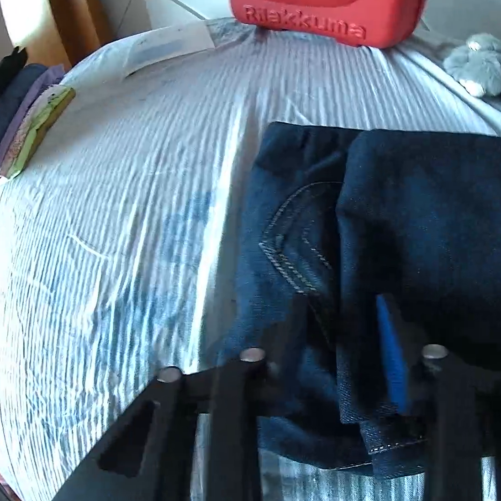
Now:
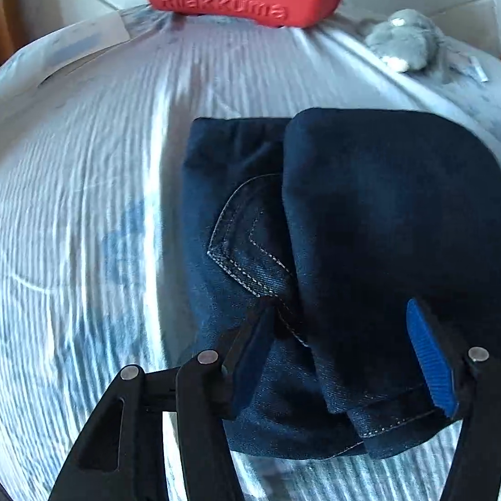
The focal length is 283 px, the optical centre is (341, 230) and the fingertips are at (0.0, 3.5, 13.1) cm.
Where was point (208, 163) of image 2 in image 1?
[277, 164]
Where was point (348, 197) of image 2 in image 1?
[402, 209]
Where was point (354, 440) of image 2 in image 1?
[365, 455]
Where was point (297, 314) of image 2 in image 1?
[332, 317]
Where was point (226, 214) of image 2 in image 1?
[285, 211]
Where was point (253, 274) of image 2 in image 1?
[299, 270]
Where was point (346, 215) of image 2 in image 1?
[396, 226]
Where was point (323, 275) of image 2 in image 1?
[363, 281]
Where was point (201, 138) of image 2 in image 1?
[274, 140]
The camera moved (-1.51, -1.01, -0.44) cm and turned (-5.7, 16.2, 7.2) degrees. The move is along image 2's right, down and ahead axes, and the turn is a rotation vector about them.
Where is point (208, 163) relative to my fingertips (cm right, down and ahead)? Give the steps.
Same point in image 1: (277, 164)
Lens distortion: too large to triangulate
Estimated depth ≈ 16.0 cm
Right of the camera ≈ -8.3 cm
Down from the camera ≈ -4.2 cm
From the fingertips = (right, down, depth) - fingertips = (-8.3, -4.2, 16.0) - (0.0, 3.5, 13.1) = (-8.3, -7.7, 2.9) cm
Between the fingers? no
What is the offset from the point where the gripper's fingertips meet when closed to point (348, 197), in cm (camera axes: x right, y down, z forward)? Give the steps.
Same point in image 1: (402, 209)
Lens distortion: small
With the camera's turn undone = (402, 209) rotated by (5.7, -16.2, -7.2) degrees = (317, 178)
Disparity in x = 317 - 348 = -31 px
Pixels from centre = 317 - 341 = -24 px
Depth = (focal length * move right - pixels from centre * move ahead) / disparity = (283 * (-1.51) - (-24) * (-0.44)) / (-31) = (-427.33 - 10.56) / (-31) = -437.89 / (-31) = 14.1 cm
Right of the camera = (x - centre x) * depth / focal length = (348 - 341) * 14.1 / 283 = 0.3 cm
Down from the camera = (y - centre y) * depth / focal length = (197 - 230) * 14.1 / 283 = -1.6 cm
From the fingertips = (right, down, depth) - fingertips = (0.3, -1.6, 14.1) - (0.0, 3.5, 13.1) = (0.3, -5.1, 1.0) cm
Between the fingers? no
